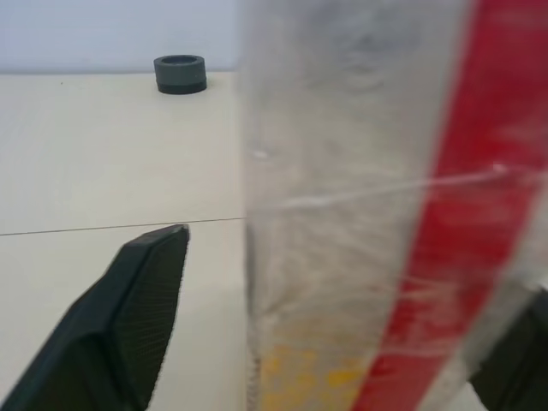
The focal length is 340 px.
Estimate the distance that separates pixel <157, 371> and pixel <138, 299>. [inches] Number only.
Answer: 0.8
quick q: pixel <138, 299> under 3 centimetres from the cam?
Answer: no
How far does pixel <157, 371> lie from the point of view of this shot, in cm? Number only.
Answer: 7.3
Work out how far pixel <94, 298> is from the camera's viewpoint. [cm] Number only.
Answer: 6.2
